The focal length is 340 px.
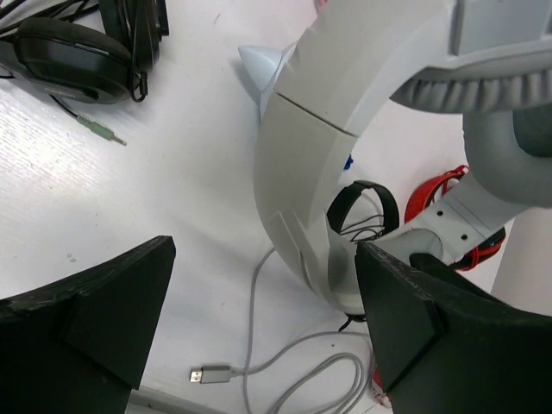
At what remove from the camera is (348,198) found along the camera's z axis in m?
0.409

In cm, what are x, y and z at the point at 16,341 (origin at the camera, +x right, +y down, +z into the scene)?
(-4.8, 2.4, 6.2)

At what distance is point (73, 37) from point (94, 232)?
0.168 m

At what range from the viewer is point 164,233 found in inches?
14.01

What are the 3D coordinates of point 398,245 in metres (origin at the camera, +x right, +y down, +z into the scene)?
(0.083, 0.024, 0.229)

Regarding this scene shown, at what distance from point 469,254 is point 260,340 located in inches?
15.01

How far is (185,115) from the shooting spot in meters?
0.365

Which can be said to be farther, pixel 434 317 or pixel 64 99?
pixel 64 99

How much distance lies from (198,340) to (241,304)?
0.201 ft

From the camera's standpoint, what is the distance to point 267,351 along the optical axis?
1.393ft

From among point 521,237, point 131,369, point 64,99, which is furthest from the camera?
point 521,237

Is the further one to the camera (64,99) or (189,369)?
(189,369)

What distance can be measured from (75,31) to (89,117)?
86mm

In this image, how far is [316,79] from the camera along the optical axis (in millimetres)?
113

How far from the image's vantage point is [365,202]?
1.662 ft

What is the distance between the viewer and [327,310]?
0.473 metres

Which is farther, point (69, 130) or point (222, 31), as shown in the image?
point (222, 31)

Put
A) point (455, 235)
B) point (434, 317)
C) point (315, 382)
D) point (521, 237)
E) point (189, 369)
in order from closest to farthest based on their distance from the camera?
point (434, 317), point (455, 235), point (189, 369), point (315, 382), point (521, 237)

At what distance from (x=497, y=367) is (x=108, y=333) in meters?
0.093

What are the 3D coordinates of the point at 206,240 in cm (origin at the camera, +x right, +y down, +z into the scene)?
(-7.8, 3.4, 38.0)

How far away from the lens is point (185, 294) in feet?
1.211

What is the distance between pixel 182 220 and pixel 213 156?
7.9 centimetres

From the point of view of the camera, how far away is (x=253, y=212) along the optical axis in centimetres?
41.0
